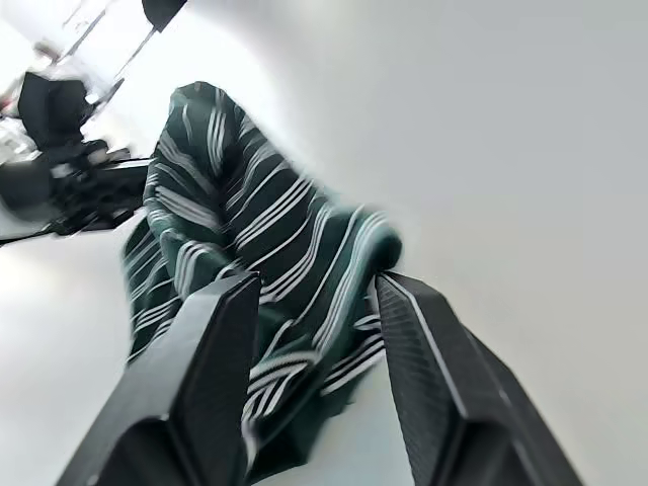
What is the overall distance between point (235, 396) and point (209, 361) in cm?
1.9

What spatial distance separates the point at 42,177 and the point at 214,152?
161 millimetres

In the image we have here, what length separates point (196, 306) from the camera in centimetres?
7.2

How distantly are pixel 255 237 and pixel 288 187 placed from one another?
0.038 metres

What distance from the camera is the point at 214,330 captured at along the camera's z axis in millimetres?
65

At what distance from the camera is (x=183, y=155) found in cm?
21.7

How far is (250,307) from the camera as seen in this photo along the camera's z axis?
0.284ft

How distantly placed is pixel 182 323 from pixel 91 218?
0.288 metres

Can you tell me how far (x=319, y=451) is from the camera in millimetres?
120

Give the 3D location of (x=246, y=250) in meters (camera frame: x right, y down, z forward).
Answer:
(-0.044, -0.006, 0.176)

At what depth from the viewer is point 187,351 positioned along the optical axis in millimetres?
60

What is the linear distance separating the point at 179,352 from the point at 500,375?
0.201 ft

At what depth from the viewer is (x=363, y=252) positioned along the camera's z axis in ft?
0.328

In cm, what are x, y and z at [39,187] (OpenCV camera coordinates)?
(-23.8, -6.2, 25.7)

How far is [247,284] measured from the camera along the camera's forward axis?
84mm

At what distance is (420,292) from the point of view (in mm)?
73

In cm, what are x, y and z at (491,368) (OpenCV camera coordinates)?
(3.2, 2.0, 5.8)

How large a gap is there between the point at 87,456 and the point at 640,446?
137mm
